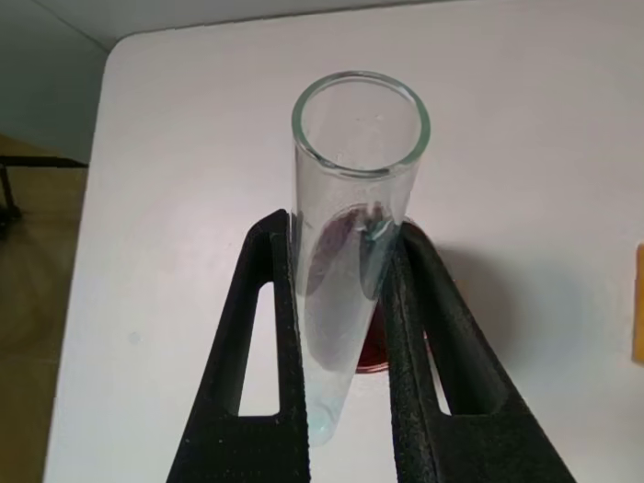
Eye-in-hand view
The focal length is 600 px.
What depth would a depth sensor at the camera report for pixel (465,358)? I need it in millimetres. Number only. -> 94
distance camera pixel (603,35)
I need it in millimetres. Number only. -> 365
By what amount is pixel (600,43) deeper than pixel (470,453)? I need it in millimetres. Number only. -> 288
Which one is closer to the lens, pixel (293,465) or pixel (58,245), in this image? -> pixel (293,465)
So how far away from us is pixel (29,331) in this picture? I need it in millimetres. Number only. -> 1489
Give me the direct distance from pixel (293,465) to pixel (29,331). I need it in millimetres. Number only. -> 1615
